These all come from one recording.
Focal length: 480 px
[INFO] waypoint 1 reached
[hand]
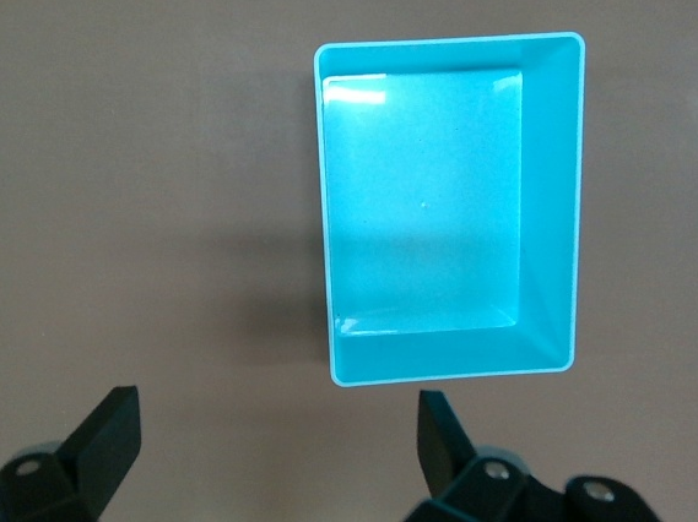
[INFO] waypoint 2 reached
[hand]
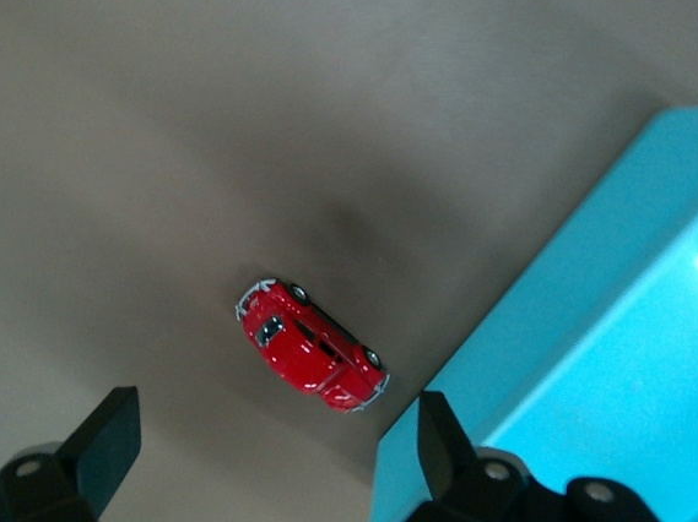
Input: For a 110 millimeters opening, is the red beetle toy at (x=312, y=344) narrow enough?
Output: Yep
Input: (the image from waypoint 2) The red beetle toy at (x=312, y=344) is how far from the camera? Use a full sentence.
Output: The camera sees the red beetle toy at (x=312, y=344) at a depth of 298 millimeters.
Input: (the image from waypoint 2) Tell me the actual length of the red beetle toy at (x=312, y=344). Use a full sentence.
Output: At its longest, the red beetle toy at (x=312, y=344) measures roughly 111 millimeters.
